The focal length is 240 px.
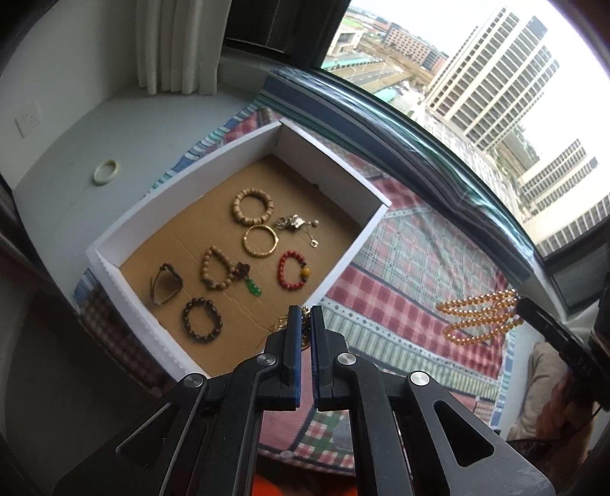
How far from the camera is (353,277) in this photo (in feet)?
1.53

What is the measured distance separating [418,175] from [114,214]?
30.60 inches

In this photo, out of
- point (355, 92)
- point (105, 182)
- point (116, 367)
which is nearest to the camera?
point (116, 367)

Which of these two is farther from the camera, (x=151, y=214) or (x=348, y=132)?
(x=348, y=132)

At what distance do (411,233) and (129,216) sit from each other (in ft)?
2.02

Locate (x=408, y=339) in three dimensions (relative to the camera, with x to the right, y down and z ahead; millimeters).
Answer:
(227, 185, 445)

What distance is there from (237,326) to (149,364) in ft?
0.56

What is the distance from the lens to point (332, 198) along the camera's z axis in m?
0.52

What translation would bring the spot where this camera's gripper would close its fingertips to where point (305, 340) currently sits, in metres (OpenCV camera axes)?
(0.001, 0.010, -0.015)

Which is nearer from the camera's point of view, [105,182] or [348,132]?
[105,182]

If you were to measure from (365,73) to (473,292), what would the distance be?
748mm

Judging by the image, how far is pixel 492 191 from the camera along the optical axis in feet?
2.06

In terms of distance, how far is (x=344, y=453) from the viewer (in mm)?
310

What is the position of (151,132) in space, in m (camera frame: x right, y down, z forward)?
(-0.406, -0.324, 0.477)

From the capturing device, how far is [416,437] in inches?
2.03

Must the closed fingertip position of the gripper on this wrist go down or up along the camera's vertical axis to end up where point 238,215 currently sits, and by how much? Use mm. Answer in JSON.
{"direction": "up", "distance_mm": 105}

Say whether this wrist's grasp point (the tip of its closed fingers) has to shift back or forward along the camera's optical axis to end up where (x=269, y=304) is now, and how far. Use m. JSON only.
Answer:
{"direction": "forward", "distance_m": 0.265}

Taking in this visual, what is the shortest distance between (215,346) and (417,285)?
1.471ft

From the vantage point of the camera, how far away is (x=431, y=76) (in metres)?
0.48

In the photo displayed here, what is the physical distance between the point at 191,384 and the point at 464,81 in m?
0.84

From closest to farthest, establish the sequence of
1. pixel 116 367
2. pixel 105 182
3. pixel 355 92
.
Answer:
pixel 116 367 < pixel 105 182 < pixel 355 92

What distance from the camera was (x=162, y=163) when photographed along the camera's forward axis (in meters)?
0.45

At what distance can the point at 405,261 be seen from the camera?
0.52 metres

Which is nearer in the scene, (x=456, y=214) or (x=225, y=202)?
(x=225, y=202)

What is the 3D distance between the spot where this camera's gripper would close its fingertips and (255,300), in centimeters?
27.7

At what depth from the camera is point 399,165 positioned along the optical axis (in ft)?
1.98

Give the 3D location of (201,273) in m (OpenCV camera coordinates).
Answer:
(-0.176, 0.036, 0.380)
